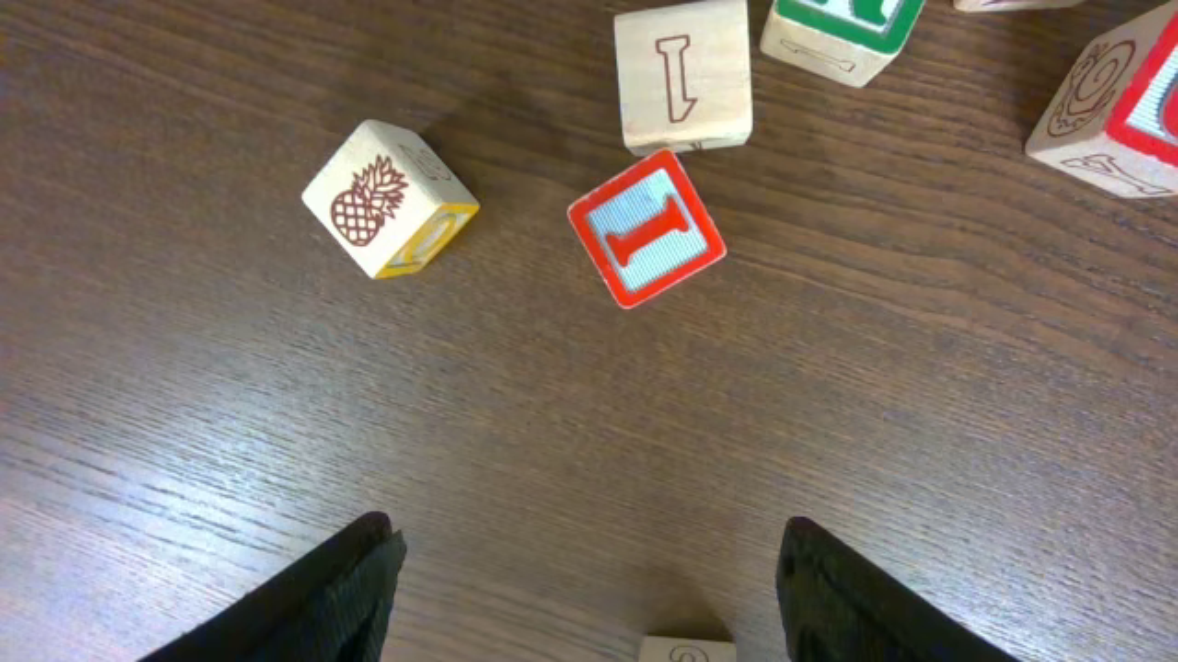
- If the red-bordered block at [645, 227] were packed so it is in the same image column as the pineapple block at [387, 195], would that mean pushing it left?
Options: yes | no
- yes
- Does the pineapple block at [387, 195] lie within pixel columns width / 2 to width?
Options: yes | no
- no
